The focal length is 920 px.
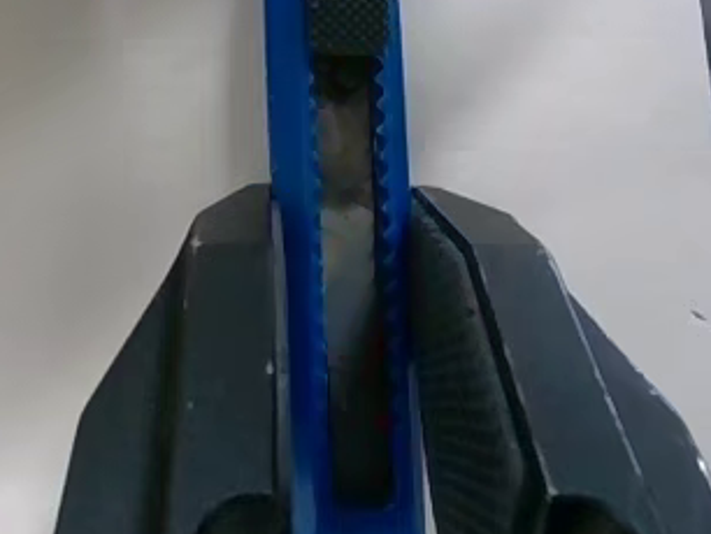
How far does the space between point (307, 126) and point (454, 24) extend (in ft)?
0.138

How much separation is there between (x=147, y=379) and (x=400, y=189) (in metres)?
0.039

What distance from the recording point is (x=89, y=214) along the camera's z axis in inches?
4.63

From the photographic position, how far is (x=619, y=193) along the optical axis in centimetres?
12.7

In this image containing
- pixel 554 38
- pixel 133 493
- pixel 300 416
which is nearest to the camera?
pixel 133 493

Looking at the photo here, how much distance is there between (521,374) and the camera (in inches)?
2.69

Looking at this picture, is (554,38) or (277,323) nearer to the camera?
(277,323)

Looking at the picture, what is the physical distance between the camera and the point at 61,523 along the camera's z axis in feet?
0.201

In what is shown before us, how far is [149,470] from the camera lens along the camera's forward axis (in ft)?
0.209

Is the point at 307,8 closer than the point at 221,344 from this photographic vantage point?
No

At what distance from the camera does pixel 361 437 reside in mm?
95

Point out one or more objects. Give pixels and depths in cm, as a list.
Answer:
- blue cutter (338, 175): 9.8 cm

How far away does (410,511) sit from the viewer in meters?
0.094

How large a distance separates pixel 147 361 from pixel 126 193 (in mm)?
53

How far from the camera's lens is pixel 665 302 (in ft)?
0.413

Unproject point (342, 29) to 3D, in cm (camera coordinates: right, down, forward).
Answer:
(-0.1, -2.6, 9.8)

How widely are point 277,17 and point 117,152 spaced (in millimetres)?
32

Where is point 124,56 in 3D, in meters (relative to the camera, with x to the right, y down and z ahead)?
(-0.032, -0.029, 0.120)
